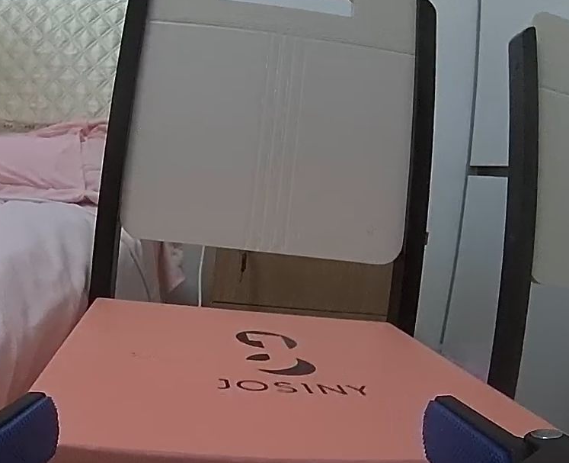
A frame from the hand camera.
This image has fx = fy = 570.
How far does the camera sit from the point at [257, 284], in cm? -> 103.4 cm
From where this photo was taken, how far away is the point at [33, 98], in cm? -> 125.7 cm
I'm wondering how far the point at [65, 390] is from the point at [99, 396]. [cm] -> 1.9 cm
